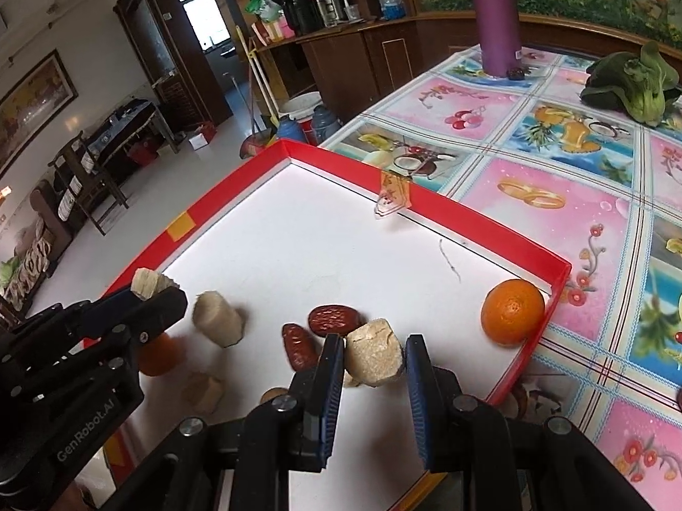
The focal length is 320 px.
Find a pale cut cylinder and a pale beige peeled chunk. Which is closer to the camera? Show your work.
Pale cut cylinder: pixel (218, 318), depth ≈ 15.4 cm
Pale beige peeled chunk: pixel (374, 357), depth ≈ 11.6 cm
Comparison: 11.6 < 15.4
Closer to the camera: pale beige peeled chunk
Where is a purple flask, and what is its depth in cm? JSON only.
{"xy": [492, 2], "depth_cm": 28.0}
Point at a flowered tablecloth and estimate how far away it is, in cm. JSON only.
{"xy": [557, 161], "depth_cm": 22.1}
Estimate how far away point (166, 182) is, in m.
2.358
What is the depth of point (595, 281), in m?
0.151
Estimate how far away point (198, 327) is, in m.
0.152
